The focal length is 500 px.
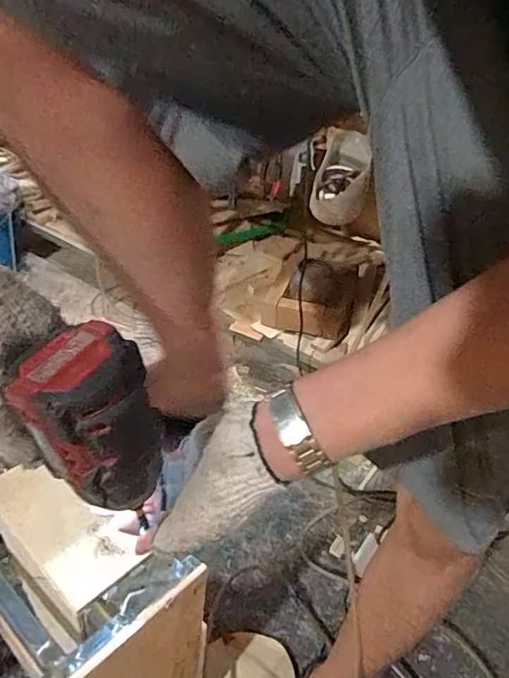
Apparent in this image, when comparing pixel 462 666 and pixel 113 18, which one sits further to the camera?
pixel 462 666

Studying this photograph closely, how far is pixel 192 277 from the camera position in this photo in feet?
1.344

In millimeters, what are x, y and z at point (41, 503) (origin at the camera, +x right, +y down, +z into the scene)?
(-231, 179, 539)

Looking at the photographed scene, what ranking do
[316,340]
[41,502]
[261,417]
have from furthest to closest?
[316,340]
[41,502]
[261,417]

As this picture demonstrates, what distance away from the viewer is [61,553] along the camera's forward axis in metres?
0.510

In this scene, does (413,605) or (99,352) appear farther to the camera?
(413,605)

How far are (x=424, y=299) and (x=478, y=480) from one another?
0.174 meters

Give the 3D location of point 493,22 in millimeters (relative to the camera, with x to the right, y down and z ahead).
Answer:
(150, -199, 321)

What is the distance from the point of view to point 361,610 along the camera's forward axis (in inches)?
23.78

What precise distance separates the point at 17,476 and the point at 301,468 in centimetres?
39.7

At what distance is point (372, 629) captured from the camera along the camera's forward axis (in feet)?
1.922

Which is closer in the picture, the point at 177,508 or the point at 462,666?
the point at 177,508

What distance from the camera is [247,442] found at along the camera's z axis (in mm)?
307

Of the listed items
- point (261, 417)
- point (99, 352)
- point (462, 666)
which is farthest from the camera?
point (462, 666)

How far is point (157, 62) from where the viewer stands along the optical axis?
27.3 cm

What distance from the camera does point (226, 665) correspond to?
761 mm

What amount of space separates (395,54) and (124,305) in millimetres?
1476

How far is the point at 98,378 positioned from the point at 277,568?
82.1 centimetres

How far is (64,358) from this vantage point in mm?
252

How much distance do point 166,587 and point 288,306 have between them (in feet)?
2.829

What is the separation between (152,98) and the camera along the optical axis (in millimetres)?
288

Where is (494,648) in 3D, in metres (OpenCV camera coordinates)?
(0.417, 0.538, 0.842)

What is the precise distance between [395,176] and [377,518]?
868 mm
